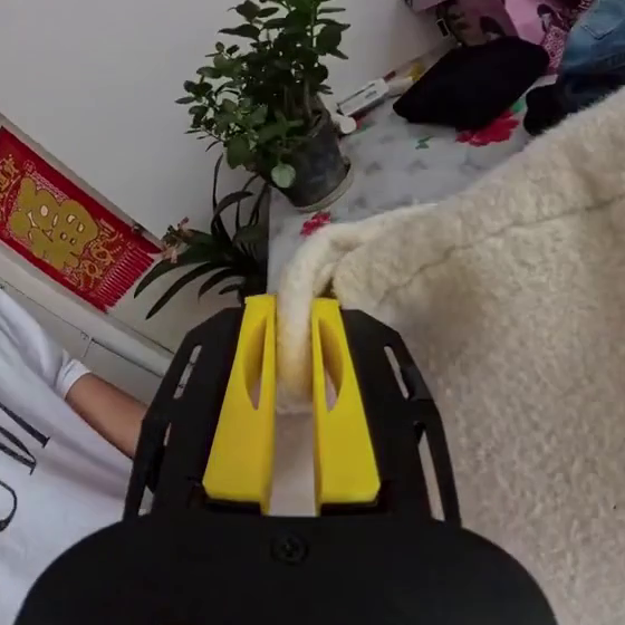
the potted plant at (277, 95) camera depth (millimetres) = 483
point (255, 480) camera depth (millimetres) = 60
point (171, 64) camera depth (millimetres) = 712
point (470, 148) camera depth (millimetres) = 479
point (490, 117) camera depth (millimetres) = 469
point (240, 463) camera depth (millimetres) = 63
